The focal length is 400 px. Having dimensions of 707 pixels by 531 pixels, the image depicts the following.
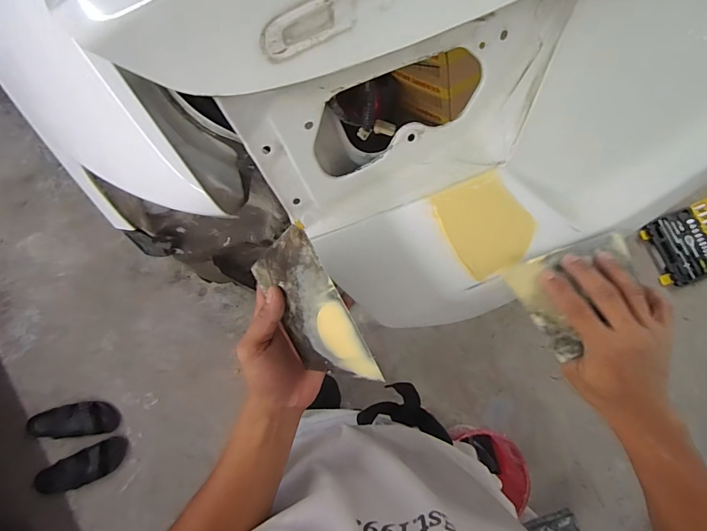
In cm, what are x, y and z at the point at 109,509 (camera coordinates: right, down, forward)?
(-89.3, 89.4, 148.6)

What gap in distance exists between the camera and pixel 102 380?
153.7 centimetres

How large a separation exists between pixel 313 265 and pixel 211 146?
267 mm

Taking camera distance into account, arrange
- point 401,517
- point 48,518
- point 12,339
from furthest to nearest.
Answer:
point 12,339
point 48,518
point 401,517

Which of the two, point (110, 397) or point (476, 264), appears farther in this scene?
point (110, 397)

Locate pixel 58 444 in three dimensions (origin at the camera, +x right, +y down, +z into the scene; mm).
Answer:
(-1055, 640, 1453)

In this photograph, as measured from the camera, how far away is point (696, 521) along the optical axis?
1.137 ft

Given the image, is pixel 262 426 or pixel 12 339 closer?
pixel 262 426

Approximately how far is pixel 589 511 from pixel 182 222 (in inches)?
64.28

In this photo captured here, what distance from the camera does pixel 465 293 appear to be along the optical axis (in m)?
0.419

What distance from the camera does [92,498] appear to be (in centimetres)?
147.2

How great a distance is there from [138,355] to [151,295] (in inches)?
9.16

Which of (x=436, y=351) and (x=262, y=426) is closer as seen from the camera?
(x=262, y=426)

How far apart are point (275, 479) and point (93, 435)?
4.704 ft

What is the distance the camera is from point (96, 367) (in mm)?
1545

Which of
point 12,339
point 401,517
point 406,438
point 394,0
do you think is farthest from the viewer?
point 12,339

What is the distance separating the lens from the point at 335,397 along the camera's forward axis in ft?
3.606

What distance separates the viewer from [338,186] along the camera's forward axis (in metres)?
0.386

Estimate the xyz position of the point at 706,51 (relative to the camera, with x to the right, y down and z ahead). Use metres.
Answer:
(0.359, -0.217, 0.404)

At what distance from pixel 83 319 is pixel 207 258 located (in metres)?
1.153

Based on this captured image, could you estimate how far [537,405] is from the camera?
4.798ft

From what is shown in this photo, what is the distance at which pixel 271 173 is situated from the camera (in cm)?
35.9

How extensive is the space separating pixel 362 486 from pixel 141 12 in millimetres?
418
